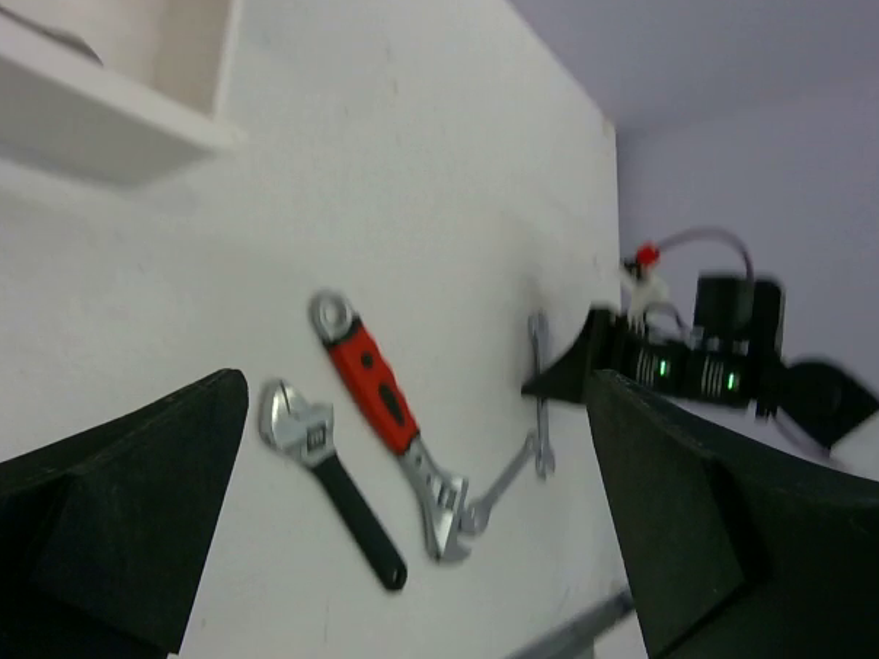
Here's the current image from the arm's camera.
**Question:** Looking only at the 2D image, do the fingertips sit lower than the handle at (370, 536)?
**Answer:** no

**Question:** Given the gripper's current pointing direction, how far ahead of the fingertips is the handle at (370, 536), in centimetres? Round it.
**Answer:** 5 centimetres

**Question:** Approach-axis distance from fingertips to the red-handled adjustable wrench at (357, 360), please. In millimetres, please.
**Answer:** 140 millimetres

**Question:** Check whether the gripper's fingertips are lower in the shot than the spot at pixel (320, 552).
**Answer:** no

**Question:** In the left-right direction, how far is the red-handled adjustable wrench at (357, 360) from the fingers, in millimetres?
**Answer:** left by 49 millimetres

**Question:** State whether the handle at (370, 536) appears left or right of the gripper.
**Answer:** left

